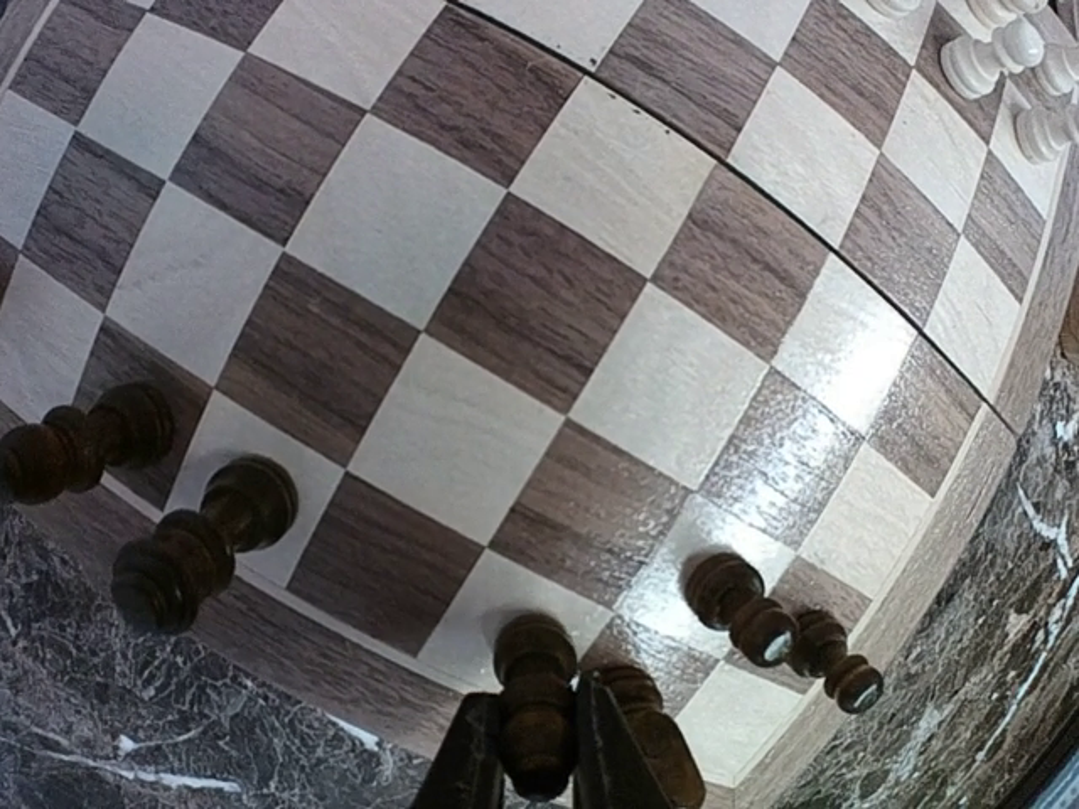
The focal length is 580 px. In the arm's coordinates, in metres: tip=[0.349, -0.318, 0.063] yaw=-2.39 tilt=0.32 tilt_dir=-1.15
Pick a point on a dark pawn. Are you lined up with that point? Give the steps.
Dark pawn: pixel (166, 572)
Going straight down, the gripper lands at: (526, 653)
Offset right in the image ≈ -0.049 m
Offset up in the image ≈ 0.037 m
Image right, in the arm's axes = (cos(yaw), sin(yaw)) = (cos(-2.39), sin(-2.39)) = (-0.731, -0.683)
Image up, in the arm's axes = (-sin(yaw), cos(yaw)) = (0.683, -0.731)
Move = offset right · image right + offset up · image up = -0.049 · (-0.731, -0.683) + 0.037 · (0.683, -0.731) = (0.061, 0.006) m
Target = tip + move = (0.349, -0.318) + (0.061, 0.006) = (0.410, -0.312) m
Length of the move = √(0.061² + 0.006²) = 0.061 m
Lined up (within 0.02 m)? 0.061 ≥ 0.02, so no
